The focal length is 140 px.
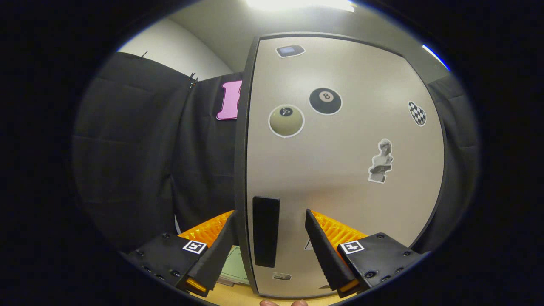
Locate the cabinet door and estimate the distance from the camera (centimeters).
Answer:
(340, 170), 15.3 centimeters

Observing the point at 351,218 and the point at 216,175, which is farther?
the point at 216,175

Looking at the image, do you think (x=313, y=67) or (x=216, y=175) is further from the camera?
(x=216, y=175)

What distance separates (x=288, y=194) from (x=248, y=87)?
0.605 feet

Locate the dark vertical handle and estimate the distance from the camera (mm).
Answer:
[266,236], 166 mm

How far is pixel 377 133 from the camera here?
0.14 metres

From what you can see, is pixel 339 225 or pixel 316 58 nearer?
pixel 339 225

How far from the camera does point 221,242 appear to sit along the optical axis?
0.269ft

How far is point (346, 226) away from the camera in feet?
0.32

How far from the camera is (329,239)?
3.23 inches

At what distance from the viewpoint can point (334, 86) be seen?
0.15 metres

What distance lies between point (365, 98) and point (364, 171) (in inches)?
4.55

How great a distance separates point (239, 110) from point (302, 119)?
0.09 m

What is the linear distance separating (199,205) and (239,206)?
796mm

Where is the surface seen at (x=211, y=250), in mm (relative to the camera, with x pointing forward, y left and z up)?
(63, 41, -72)

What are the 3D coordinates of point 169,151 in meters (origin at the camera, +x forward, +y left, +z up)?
(0.755, 0.729, 0.035)

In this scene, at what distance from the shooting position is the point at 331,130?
0.514 feet

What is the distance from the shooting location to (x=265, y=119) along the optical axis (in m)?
0.18

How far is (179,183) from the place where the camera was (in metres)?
0.74
